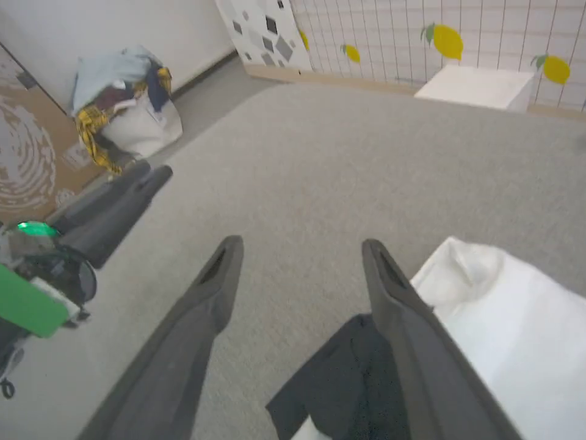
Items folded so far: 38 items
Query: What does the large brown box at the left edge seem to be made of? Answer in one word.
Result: Cardboard
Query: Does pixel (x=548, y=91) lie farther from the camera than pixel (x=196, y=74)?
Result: No
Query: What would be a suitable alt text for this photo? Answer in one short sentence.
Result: A gripper reaches over a grey table with black and white fabric lying on it.
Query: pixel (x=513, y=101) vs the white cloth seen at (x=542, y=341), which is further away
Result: pixel (x=513, y=101)
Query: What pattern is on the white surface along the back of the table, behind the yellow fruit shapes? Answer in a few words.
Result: A grid of lines
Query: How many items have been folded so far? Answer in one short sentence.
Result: So far, 38 items have been folded.
